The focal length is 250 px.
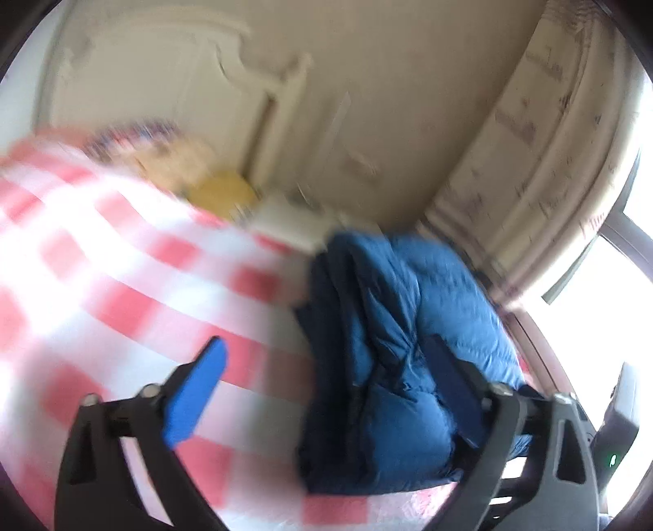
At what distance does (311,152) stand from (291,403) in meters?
0.947

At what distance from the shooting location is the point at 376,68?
2.428ft

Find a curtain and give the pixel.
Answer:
(543, 155)

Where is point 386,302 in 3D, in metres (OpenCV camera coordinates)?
(0.054, 0.029, 0.216)

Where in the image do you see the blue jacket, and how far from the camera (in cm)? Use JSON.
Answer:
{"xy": [400, 347], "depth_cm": 18.4}

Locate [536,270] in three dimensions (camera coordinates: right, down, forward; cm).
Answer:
(49.1, 0.3, 43.3)

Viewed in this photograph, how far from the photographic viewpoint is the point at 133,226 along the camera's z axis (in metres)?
0.283

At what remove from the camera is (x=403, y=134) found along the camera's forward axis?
90.0cm

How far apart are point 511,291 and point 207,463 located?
652mm

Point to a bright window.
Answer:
(629, 253)

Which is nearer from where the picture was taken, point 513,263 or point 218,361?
point 218,361

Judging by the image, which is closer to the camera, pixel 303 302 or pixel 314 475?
pixel 314 475

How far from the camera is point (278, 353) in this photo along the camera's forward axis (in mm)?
253

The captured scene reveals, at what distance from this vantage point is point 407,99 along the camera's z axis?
810 millimetres

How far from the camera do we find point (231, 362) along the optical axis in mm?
221

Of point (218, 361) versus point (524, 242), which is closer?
point (218, 361)

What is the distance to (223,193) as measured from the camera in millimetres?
826

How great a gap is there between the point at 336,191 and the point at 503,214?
67.3 centimetres

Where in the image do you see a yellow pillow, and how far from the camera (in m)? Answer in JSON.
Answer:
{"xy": [223, 194], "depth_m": 0.819}

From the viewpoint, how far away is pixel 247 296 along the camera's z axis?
0.987ft

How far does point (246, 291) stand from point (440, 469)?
0.281 metres

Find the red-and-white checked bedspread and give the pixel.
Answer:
(102, 294)
